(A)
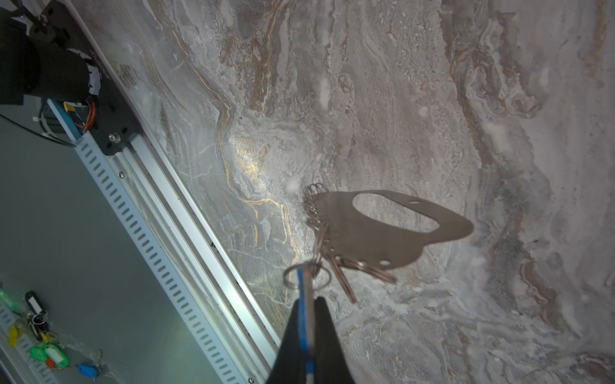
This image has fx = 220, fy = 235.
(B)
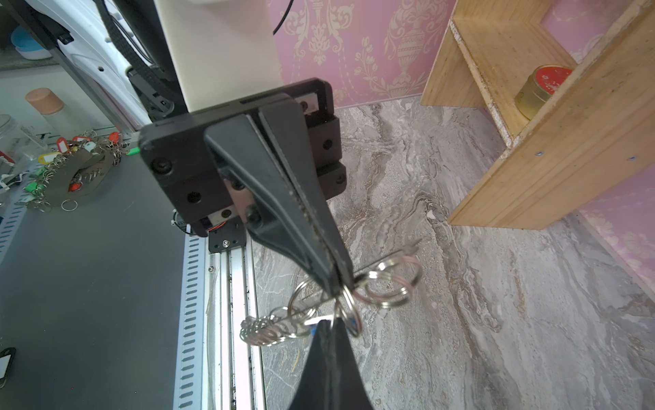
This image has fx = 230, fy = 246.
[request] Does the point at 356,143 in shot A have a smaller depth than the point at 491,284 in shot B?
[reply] yep
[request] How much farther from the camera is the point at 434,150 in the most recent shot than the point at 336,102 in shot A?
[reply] 35.4 centimeters
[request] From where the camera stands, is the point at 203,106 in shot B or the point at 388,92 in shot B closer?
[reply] the point at 203,106 in shot B
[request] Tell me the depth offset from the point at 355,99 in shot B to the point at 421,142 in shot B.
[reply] -13.9 centimeters
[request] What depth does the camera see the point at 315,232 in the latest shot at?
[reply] 7.8 centimeters
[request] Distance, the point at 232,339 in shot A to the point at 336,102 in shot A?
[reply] 35.5 centimeters
